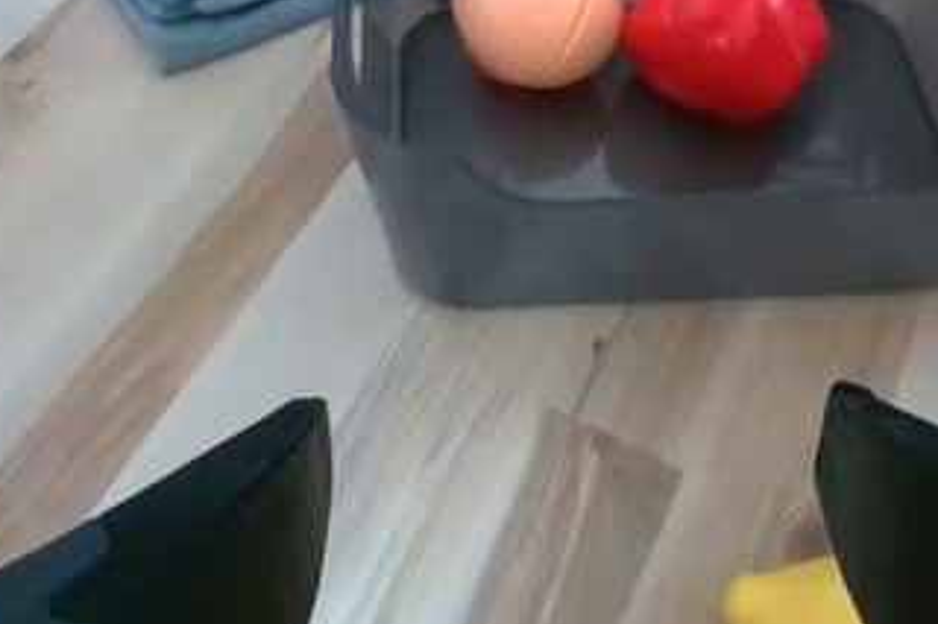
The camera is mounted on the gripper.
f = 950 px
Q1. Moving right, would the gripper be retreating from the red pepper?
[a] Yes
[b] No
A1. [b]

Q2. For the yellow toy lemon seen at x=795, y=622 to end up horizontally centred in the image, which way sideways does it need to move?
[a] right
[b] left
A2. [b]

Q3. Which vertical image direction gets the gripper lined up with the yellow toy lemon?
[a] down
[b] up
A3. [a]

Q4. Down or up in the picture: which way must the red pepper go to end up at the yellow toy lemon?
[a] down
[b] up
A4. [a]

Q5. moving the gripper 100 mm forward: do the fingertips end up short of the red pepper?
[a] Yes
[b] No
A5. [a]

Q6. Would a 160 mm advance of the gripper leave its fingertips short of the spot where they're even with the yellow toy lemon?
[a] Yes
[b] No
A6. [b]

